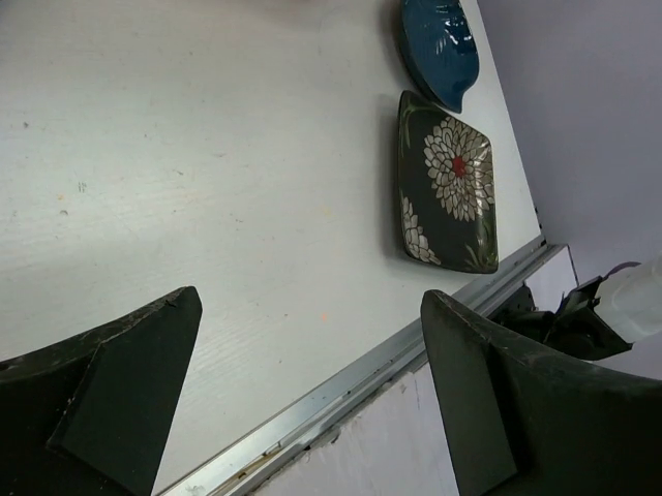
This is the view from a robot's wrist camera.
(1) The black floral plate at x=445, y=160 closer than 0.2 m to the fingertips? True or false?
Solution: false
